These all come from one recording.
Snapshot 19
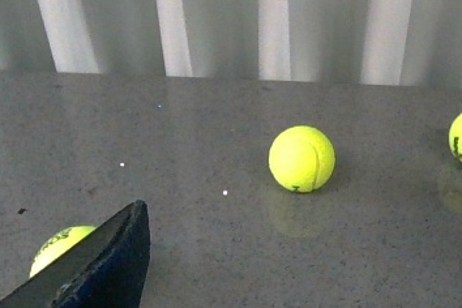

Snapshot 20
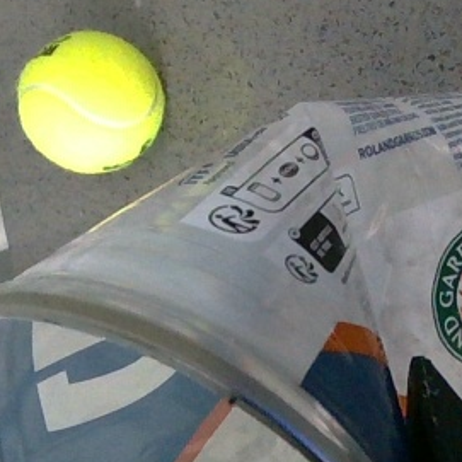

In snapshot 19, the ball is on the right.
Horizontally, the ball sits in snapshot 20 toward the left.
